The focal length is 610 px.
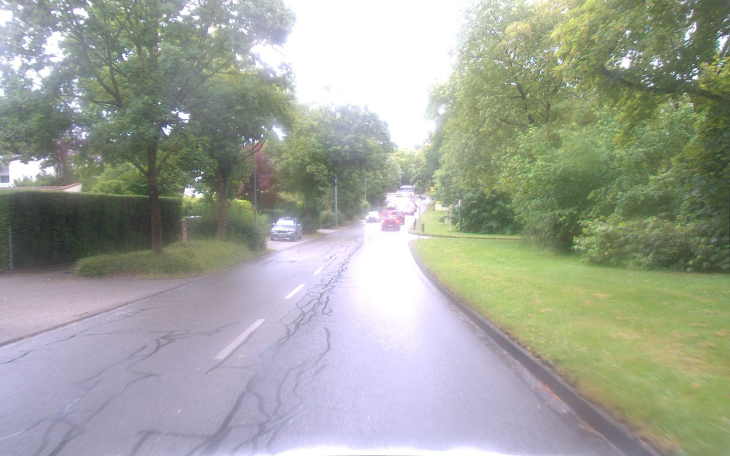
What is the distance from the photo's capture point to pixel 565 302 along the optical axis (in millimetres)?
10529

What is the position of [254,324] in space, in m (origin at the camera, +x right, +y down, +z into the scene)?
(-1.82, 1.49, 9.63)

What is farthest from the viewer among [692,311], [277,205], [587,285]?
[277,205]

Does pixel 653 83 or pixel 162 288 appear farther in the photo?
pixel 162 288

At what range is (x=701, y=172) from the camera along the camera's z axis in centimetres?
1646

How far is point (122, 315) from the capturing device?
11.3 meters

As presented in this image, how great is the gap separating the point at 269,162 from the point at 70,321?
4271 centimetres

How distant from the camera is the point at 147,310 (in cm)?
1212

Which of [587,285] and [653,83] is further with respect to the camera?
[653,83]

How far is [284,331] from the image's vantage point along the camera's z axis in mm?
8949

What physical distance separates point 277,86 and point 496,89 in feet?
64.5

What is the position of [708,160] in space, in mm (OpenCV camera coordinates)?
(8809, -1596, 16031)

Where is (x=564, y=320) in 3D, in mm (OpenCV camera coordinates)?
(2736, 1304, 8687)

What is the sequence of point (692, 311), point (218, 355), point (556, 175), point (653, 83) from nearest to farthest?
point (218, 355)
point (692, 311)
point (653, 83)
point (556, 175)

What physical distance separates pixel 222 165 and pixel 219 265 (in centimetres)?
526

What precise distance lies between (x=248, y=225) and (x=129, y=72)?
45.5 ft

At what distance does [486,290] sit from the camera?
1277cm

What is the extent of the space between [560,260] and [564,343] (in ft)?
50.3

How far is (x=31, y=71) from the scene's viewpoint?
53.8 feet

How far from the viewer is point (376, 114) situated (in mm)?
49271

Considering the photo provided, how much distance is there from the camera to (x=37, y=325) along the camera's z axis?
10378 mm

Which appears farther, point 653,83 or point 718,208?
point 718,208

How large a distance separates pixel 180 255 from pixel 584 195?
1519 cm
